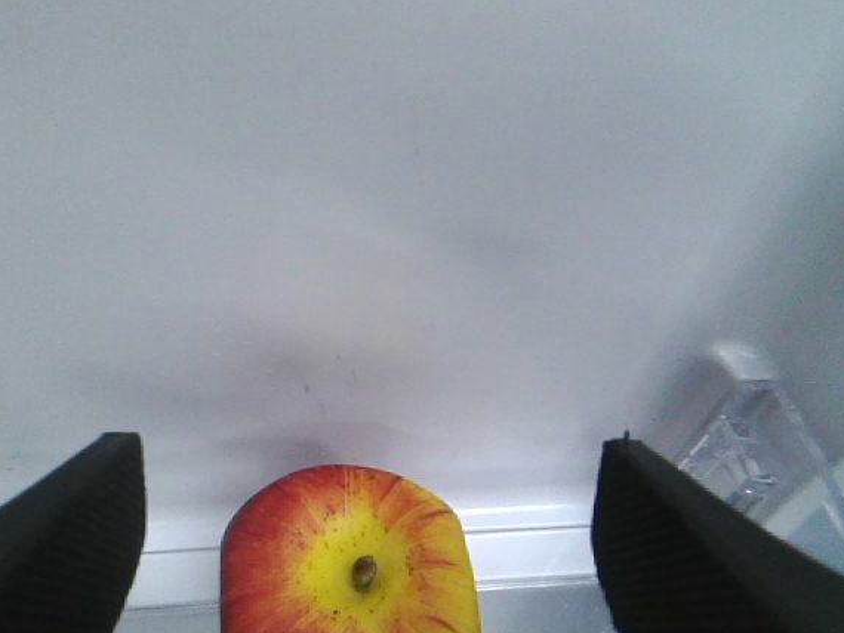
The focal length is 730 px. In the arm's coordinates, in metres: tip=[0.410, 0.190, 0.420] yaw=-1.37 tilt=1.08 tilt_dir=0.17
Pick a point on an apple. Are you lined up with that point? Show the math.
Apple: pixel (350, 589)
Going straight down, the gripper lands at: (349, 625)
Offset right in the image: about 0.000 m
Offset up in the image: about 0.009 m
Image right, in the arm's axes = (cos(yaw), sin(yaw)) = (cos(-1.37), sin(-1.37)) = (0.199, -0.980)
Image up, in the arm's axes = (-sin(yaw), cos(yaw)) = (0.980, 0.199)
Move = offset right * image right + offset up * image up = 0.000 * (0.199, -0.980) + 0.009 * (0.980, 0.199) = (0.009, 0.002) m
Goal = tip + move = (0.410, 0.190) + (0.009, 0.002) = (0.419, 0.192) m
Length of the move = sqrt(0.009^2 + 0.002^2) = 0.009 m
Lined up (within 0.02 m)? 0.009 < 0.02, so yes
